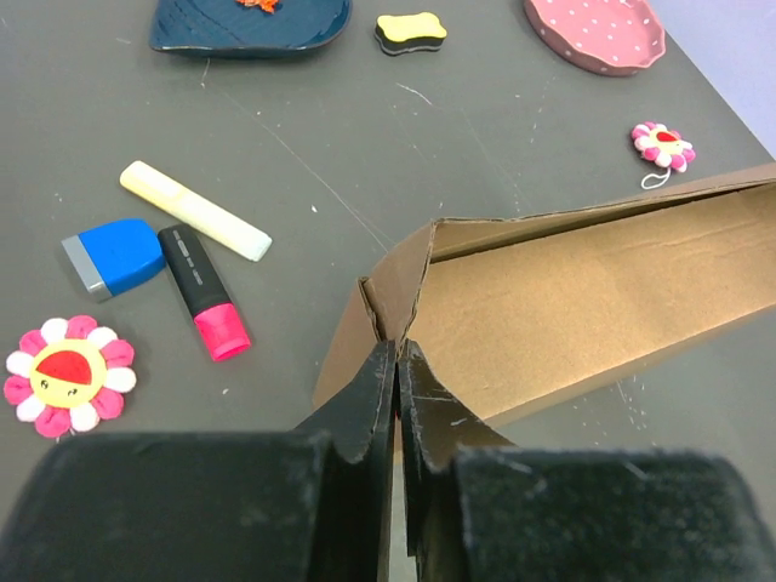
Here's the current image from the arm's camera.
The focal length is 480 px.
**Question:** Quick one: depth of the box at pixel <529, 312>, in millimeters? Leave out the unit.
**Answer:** 178

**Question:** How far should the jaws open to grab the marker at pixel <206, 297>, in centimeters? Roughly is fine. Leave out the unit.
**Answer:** 3

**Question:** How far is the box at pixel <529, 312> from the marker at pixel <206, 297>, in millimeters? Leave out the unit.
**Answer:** 225

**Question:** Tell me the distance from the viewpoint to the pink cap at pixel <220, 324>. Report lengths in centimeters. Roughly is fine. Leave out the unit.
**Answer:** 31

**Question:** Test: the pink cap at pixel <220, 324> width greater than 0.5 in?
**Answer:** Yep

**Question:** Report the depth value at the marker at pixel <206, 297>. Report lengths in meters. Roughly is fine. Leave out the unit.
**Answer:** 0.32

